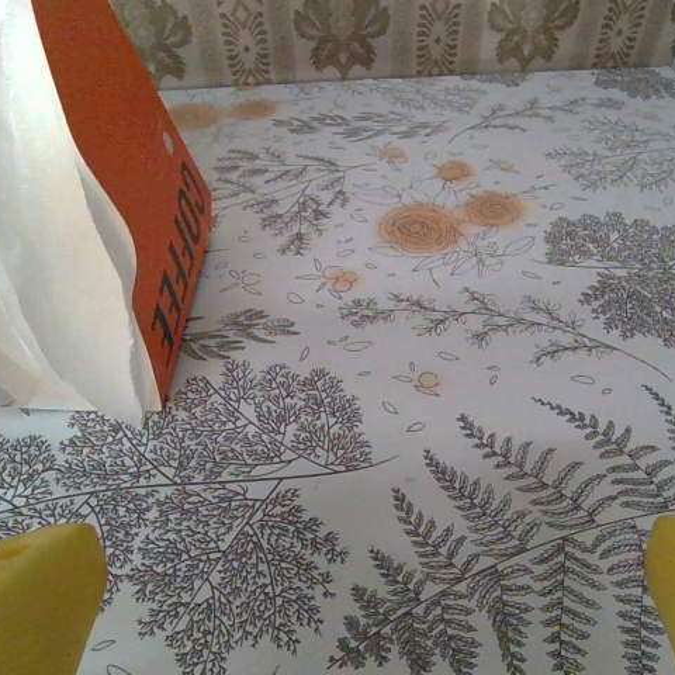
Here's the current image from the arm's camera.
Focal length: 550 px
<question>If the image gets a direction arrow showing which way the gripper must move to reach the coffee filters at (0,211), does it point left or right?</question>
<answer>left</answer>
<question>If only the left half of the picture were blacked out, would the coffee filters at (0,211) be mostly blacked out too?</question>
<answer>yes</answer>
